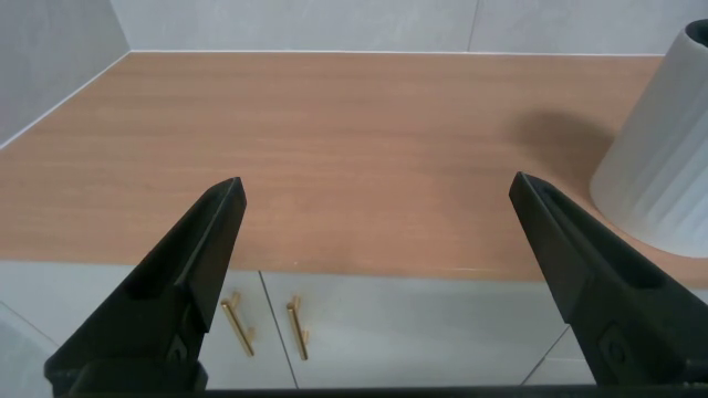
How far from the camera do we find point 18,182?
1.483ft

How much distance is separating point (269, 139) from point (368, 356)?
33.0 cm

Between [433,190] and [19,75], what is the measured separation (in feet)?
2.068

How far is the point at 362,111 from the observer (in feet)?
1.810

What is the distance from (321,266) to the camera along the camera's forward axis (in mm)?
339

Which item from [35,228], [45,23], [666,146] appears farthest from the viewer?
[45,23]

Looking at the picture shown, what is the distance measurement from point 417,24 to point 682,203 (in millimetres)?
542

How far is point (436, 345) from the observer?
0.455 meters

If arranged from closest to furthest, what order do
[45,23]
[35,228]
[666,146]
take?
[666,146] → [35,228] → [45,23]

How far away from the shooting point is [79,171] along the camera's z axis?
1.521 ft

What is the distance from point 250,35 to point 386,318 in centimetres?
61.5

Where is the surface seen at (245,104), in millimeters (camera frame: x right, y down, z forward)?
(-169, -154, 580)

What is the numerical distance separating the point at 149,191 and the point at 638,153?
50.8cm

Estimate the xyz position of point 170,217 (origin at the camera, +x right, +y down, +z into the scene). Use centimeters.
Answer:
(-19.7, 1.9, 39.6)

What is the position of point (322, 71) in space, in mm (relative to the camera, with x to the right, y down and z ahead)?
(-51, -239, 667)

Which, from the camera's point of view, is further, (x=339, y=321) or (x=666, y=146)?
(x=339, y=321)

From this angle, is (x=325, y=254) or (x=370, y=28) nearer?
(x=325, y=254)

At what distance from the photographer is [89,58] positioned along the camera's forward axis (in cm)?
66.1

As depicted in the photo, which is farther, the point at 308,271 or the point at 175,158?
the point at 175,158

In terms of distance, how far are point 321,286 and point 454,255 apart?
13.4 cm

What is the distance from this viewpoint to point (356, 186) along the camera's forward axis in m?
0.424

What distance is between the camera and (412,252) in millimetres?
349

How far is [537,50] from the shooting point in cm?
70.9
